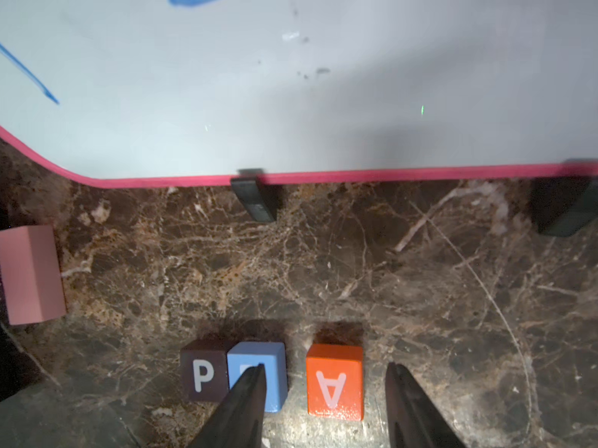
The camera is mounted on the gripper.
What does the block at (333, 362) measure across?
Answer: about 29 millimetres
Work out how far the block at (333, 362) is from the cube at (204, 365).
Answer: about 76 millimetres
